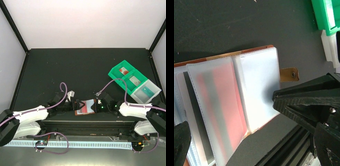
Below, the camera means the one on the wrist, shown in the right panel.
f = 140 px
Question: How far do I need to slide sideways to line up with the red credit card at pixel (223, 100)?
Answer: Left by 2.7 centimeters.

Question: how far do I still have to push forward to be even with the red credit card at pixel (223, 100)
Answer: 3.5 centimeters.

